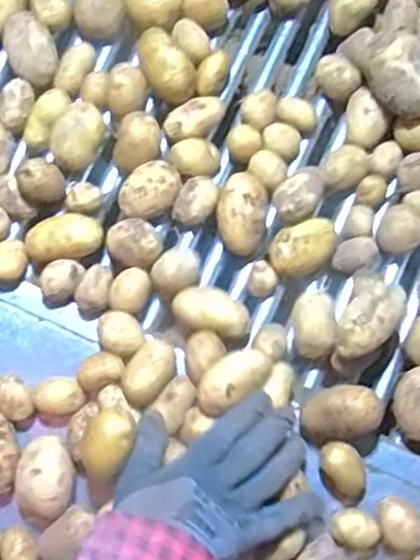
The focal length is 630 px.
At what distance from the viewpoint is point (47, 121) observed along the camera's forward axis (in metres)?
0.599

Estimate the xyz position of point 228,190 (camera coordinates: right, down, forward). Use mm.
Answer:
(16, -79, 563)

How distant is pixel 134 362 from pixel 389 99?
0.322 meters

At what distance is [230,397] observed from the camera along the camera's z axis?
498 mm

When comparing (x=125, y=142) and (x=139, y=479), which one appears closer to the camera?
(x=139, y=479)

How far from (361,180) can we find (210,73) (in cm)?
17.5

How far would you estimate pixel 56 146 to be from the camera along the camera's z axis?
585 millimetres

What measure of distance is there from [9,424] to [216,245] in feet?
0.799

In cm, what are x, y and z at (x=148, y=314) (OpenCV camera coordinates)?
(-5.6, 3.2, 57.7)

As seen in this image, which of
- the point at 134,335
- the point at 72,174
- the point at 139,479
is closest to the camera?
the point at 139,479

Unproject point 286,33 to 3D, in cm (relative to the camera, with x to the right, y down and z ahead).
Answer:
(7.7, -24.8, 64.4)

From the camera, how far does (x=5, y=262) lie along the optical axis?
0.574 meters

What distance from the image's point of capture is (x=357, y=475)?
1.666 ft

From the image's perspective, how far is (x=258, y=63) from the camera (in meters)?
0.643

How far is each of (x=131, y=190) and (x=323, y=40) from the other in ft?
0.826

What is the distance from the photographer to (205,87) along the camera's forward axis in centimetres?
60.9

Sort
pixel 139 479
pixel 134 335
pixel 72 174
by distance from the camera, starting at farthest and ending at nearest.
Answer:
pixel 72 174
pixel 134 335
pixel 139 479

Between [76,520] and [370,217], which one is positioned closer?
[76,520]

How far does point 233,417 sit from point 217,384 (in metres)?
0.029

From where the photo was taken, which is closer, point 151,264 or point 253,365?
point 253,365

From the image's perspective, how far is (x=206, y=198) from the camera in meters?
0.574

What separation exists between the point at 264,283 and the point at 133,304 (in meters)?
0.119

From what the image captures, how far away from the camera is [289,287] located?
59.3cm
